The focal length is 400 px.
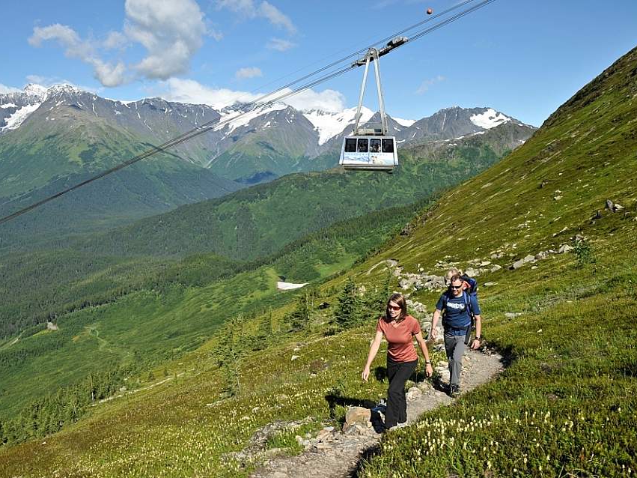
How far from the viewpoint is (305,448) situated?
11.8 m

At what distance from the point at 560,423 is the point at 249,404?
47.4ft

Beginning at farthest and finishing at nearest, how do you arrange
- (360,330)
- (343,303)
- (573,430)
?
(343,303) > (360,330) > (573,430)

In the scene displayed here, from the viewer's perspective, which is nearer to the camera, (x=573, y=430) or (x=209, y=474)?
(x=573, y=430)

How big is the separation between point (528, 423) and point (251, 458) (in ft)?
25.2

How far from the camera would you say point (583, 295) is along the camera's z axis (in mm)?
26059

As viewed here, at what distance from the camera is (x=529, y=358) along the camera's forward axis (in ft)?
49.4

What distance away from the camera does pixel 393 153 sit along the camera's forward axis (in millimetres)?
37289

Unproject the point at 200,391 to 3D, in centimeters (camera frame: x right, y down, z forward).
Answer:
(-1111, 1438, 3741)

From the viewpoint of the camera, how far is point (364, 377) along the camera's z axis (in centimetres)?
1078

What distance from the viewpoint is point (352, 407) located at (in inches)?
499

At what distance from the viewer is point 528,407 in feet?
30.1

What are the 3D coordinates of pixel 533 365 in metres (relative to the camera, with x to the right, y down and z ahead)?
(7.36, 4.33, 13.90)

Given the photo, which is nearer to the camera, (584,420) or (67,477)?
(584,420)

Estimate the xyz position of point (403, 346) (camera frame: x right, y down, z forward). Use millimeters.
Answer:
(2395, 3031, 11323)

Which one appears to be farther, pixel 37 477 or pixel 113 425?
pixel 113 425

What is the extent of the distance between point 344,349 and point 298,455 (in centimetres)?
1672

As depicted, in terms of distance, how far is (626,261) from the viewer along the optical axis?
2996 cm

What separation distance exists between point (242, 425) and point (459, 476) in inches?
400

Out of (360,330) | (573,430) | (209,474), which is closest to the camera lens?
(573,430)

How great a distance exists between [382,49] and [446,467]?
3000cm

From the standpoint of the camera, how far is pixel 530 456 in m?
6.92

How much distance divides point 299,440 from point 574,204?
3145 inches
